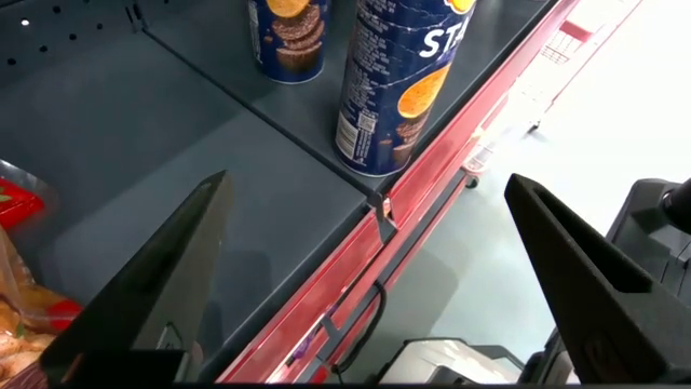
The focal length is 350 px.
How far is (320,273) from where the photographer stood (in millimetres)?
247

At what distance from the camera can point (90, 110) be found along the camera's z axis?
294mm

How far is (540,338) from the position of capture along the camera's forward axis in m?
1.216

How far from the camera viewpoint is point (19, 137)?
10.71 inches

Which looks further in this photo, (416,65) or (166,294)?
(416,65)

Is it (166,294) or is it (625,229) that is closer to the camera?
(166,294)

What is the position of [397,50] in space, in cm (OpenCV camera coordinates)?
(3.0, -8.6, 19.8)

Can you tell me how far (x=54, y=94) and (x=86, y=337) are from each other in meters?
0.322

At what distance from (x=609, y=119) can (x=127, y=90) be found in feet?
7.404

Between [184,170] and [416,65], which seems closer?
[416,65]

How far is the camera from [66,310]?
7.34 inches

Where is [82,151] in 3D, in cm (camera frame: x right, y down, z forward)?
(-20.0, -4.0, 27.3)

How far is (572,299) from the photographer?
9.4 cm

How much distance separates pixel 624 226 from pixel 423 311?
0.762 m

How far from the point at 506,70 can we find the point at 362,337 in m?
0.862

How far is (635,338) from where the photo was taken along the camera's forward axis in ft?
0.241

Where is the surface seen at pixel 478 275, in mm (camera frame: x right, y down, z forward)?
(485, 255, 1292)

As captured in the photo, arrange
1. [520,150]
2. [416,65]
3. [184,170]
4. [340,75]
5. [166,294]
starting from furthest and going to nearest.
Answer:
1. [520,150]
2. [340,75]
3. [184,170]
4. [416,65]
5. [166,294]

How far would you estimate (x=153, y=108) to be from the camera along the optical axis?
0.304 metres

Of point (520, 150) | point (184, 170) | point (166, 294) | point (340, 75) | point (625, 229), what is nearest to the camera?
point (166, 294)

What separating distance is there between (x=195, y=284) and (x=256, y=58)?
290 millimetres

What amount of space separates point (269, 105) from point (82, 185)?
0.514ft

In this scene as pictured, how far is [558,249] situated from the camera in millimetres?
99
